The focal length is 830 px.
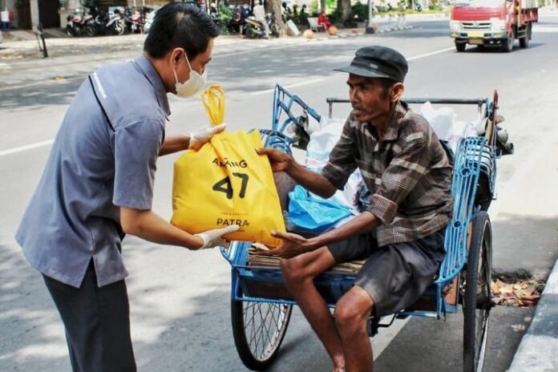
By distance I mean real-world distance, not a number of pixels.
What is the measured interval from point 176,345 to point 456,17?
64.0 feet

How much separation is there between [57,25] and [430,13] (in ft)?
104

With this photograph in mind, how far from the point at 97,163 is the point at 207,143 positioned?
0.64 m

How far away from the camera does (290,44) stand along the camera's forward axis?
25.8m

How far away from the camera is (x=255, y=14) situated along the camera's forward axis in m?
28.5

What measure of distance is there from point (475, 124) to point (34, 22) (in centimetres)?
2753

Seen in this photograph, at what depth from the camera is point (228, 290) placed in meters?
4.92

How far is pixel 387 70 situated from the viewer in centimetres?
321

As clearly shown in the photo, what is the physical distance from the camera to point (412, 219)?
3342 mm

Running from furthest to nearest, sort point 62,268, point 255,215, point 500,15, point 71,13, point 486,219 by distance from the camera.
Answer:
point 71,13
point 500,15
point 486,219
point 255,215
point 62,268

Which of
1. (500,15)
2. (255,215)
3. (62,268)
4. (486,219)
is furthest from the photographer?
(500,15)

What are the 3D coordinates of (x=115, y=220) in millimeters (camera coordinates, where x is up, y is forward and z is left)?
(-102, 2436, 479)

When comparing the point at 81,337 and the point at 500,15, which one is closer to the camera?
the point at 81,337

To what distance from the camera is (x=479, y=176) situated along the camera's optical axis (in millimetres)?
3750

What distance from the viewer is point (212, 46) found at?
2523mm

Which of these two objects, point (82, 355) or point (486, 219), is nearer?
point (82, 355)

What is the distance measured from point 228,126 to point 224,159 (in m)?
6.95

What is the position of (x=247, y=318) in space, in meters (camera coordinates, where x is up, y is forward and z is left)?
(-0.63, 3.96, 0.15)

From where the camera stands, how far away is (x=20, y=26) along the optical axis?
30.0 meters

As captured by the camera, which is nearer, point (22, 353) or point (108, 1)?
point (22, 353)

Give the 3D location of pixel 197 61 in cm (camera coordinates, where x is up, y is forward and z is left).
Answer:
(37, 246, 24)

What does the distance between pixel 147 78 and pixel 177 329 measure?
2.22m

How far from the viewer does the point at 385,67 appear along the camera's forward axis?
3205 millimetres
